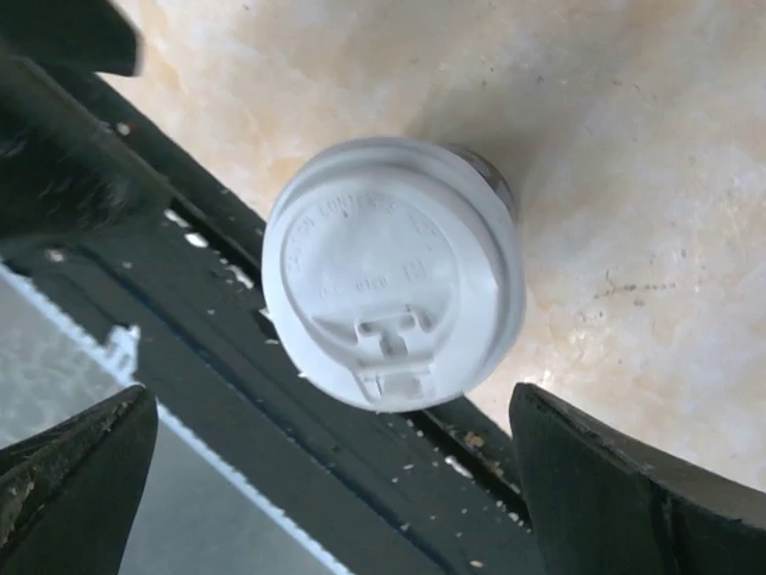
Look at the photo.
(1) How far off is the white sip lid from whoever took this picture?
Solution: 18.3 cm
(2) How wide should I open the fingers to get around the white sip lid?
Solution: 8.3 cm
